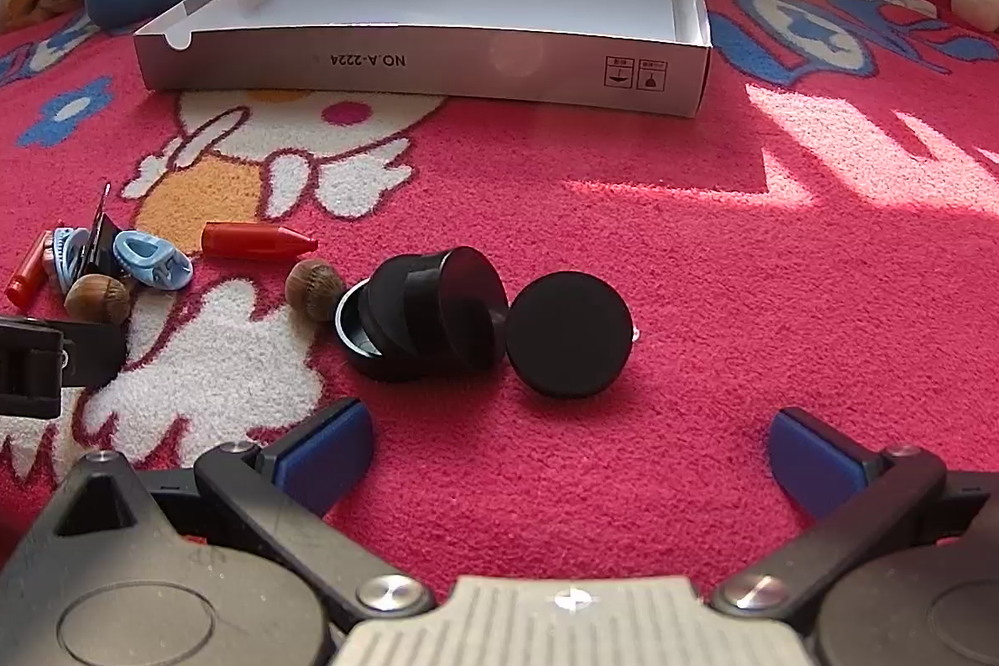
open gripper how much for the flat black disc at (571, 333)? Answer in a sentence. The real width of the flat black disc at (571, 333) is roughly 0.033 metres.
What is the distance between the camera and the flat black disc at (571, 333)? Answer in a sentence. The picture puts the flat black disc at (571, 333) at a depth of 0.158 metres.
